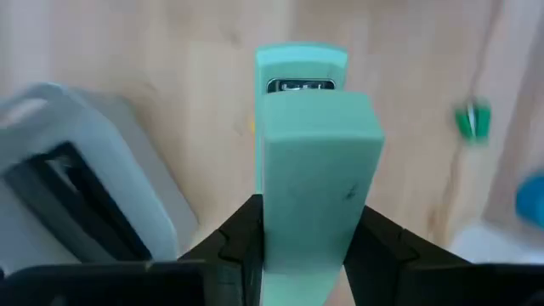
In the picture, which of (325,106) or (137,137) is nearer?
(325,106)

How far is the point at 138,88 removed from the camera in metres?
0.278

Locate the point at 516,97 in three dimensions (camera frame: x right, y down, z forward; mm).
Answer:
(241, -59, 272)

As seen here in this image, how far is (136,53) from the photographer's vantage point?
272 mm

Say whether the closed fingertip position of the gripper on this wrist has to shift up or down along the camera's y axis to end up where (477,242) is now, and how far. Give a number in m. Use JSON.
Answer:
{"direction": "down", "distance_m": 0.066}

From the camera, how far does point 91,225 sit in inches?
9.99

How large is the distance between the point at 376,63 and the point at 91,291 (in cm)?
28.5

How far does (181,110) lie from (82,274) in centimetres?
26.4

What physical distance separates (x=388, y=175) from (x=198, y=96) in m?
0.213

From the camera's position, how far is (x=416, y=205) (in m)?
0.296

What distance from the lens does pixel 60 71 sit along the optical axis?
276mm

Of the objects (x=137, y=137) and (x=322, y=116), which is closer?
(x=322, y=116)

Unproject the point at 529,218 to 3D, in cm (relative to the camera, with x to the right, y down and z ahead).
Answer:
(26.7, 6.6, 28.6)

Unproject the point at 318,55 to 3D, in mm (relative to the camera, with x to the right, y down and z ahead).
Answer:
(15, -34, 93)

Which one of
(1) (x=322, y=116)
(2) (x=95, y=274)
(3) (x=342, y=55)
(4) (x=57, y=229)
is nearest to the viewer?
(2) (x=95, y=274)

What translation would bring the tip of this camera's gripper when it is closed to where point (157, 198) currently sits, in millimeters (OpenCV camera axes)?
(-105, 15, 115)

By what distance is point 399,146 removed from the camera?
0.284 metres

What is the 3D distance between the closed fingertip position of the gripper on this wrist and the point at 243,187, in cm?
19.3

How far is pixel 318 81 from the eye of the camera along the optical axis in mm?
96

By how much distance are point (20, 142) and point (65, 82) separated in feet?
0.247

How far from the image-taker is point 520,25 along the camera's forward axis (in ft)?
0.848

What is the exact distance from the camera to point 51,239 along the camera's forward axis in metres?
0.252

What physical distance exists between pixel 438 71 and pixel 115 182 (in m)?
0.325

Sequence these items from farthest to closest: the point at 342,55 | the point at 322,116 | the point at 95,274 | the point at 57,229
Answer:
the point at 57,229 > the point at 342,55 > the point at 322,116 > the point at 95,274

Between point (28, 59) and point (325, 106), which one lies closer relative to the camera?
point (325, 106)

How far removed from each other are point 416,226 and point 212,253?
29.8 centimetres

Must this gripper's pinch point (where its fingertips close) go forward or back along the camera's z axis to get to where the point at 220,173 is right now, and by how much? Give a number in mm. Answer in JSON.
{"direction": "forward", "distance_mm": 185}
